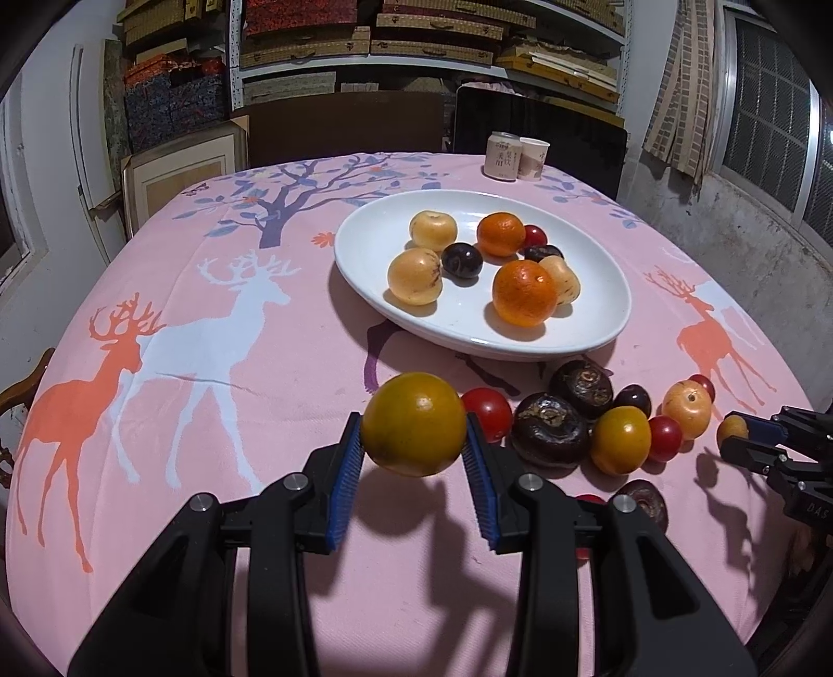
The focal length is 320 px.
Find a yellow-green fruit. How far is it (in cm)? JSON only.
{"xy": [415, 417], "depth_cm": 9.6}
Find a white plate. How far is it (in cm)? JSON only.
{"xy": [464, 323], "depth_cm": 22.2}
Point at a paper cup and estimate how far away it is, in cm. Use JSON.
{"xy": [533, 153], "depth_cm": 50.7}
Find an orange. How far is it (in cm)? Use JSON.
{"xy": [525, 295], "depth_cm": 19.9}
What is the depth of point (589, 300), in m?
0.252
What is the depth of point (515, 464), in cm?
8.7
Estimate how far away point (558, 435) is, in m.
0.146
